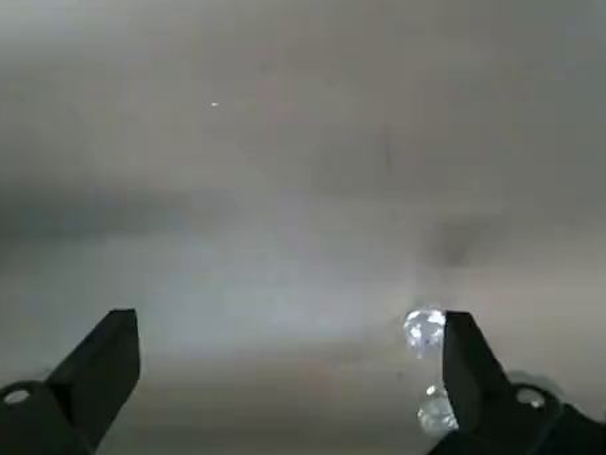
I need the distance from the fingertips to the vial at 424,328. Reply in plain English. Answer: I estimate 22.2 centimeters.
